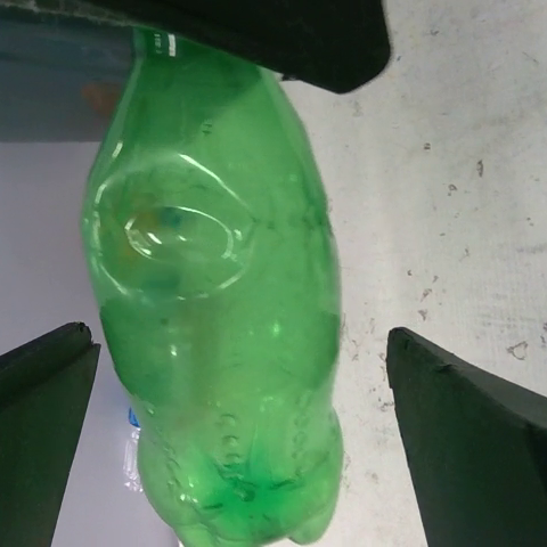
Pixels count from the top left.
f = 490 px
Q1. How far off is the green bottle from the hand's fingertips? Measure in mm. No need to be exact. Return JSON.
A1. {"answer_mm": 45}

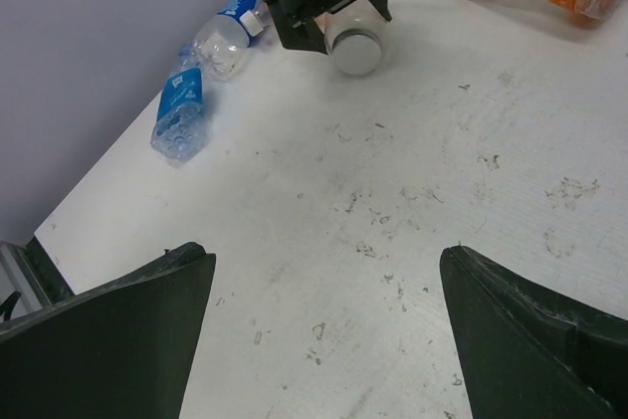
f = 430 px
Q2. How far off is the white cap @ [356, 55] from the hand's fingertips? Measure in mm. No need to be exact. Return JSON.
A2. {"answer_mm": 366}

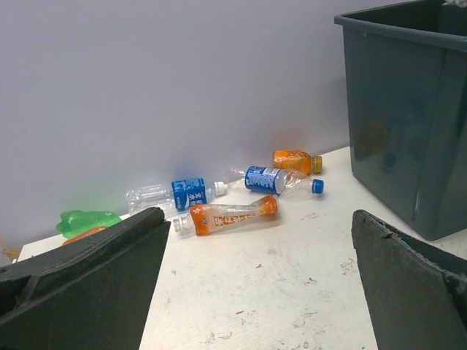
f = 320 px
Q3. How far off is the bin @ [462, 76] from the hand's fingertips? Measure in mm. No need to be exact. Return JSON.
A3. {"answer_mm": 349}

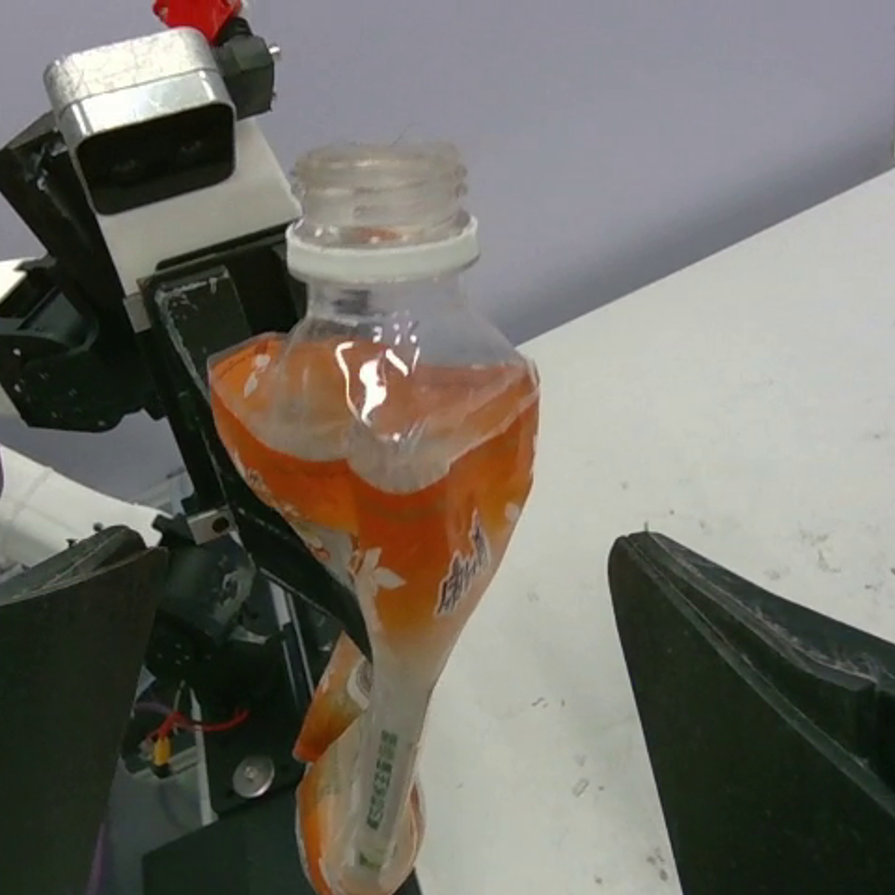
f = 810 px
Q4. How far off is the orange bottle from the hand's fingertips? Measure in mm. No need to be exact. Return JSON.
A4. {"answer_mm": 35}

